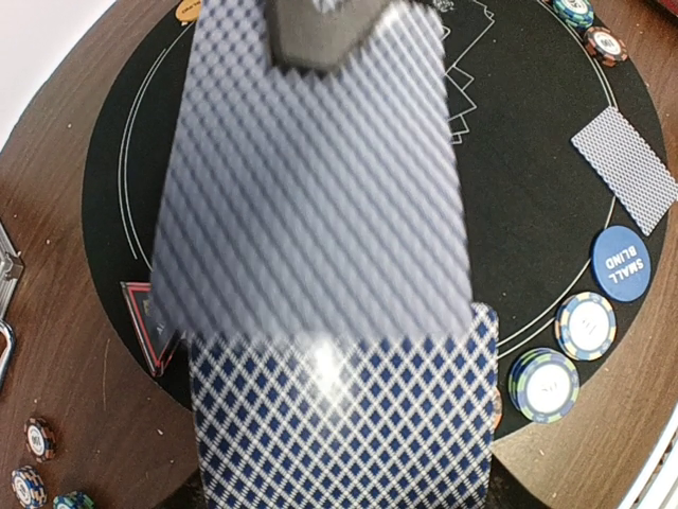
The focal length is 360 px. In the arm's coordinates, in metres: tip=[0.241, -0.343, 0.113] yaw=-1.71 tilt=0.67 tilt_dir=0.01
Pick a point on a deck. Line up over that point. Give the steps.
Deck: pixel (339, 424)
Going straight down, the gripper lands at: (352, 450)
Error right in the picture ~ 0.002 m
Error up in the picture ~ 0.015 m
Picture right, in the arm's axes = (cos(yaw), sin(yaw)) = (cos(-1.71), sin(-1.71)) = (-0.139, -0.990)
Picture up, in the arm's axes = (-sin(yaw), cos(yaw)) = (0.990, -0.139)
Move = error right * picture right + error up * picture up = 0.002 * (-0.139, -0.990) + 0.015 * (0.990, -0.139) = (0.015, -0.004) m
Goal = tip + move = (0.241, -0.343) + (0.015, -0.004) = (0.256, -0.347) m
Distance to move = sqrt(0.015**2 + (-0.004)**2) = 0.016 m
Lined up before moving (within 0.02 m)? 0.016 < 0.02, so yes
